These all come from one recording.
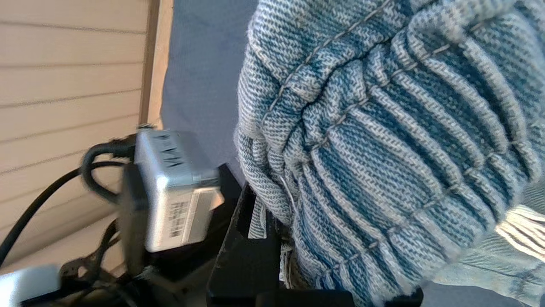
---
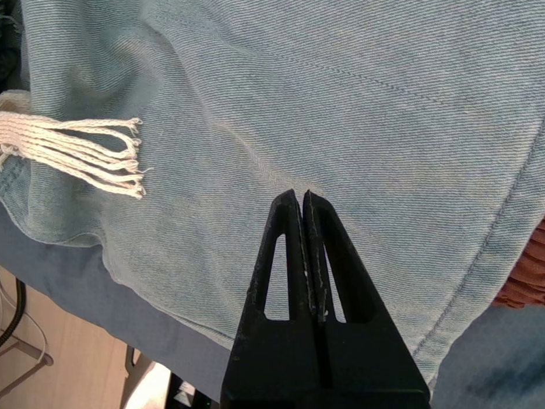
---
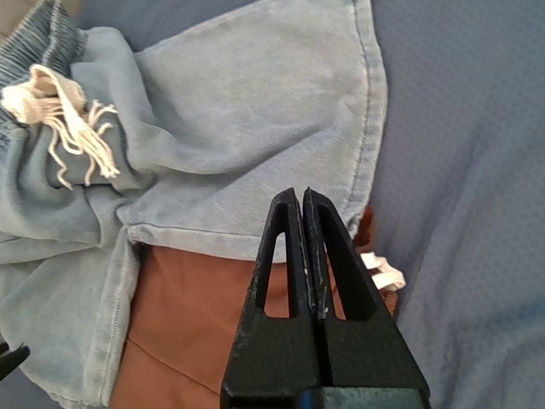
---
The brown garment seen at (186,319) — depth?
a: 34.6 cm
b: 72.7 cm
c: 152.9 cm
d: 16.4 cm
a: 34.6 cm
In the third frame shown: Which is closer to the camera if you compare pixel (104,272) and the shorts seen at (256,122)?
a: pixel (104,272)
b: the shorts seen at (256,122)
b: the shorts seen at (256,122)
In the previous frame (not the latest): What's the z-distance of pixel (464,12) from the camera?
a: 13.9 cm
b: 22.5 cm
a: 13.9 cm
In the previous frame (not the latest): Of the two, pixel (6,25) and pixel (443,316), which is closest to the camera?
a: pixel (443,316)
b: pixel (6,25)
a: pixel (443,316)
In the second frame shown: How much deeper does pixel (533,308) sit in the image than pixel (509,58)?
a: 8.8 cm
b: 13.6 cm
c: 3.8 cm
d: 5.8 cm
a: 8.8 cm
